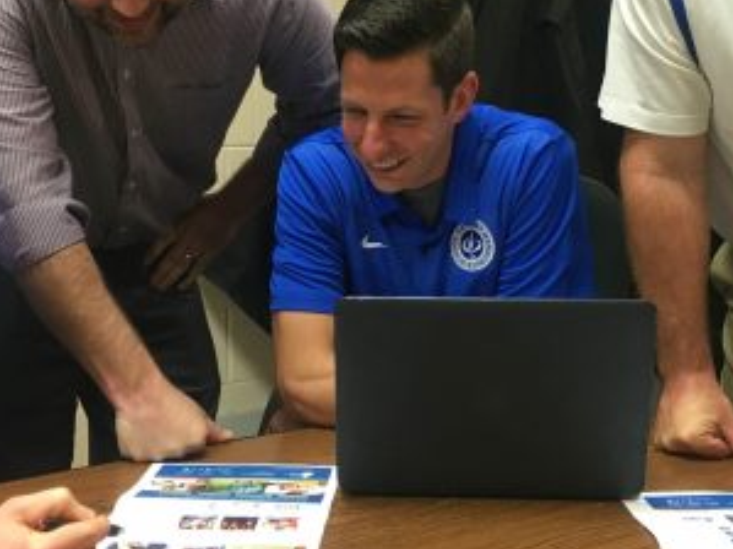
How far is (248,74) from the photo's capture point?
84.3 inches

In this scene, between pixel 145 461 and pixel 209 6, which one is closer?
pixel 145 461

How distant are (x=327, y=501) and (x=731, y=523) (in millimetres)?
432

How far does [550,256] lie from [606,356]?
26.8 inches

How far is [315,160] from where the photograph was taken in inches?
76.5

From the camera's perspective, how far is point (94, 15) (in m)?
1.79

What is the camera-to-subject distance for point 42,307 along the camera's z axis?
1.73 meters

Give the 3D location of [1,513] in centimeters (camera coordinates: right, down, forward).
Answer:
(-31, 20, 101)

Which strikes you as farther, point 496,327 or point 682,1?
point 682,1

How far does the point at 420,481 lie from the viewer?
1.34 m

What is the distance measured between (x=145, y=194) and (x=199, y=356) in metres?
0.40

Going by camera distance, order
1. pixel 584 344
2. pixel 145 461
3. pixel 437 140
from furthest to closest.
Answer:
pixel 437 140 > pixel 145 461 > pixel 584 344

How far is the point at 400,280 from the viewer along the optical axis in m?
1.92

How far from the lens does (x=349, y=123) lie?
6.16 feet

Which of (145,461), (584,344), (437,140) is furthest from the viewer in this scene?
(437,140)

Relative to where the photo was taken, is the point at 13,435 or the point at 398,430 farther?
the point at 13,435

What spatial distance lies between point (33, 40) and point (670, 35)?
97 cm

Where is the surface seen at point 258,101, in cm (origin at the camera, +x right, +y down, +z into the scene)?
(-31, -50, 346)

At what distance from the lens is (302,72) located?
218 centimetres

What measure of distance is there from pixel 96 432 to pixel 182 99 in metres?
0.67

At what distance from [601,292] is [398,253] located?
39 centimetres

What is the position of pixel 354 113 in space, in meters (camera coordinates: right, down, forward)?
(-0.02, -0.25, 1.86)

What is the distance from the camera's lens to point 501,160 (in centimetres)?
193
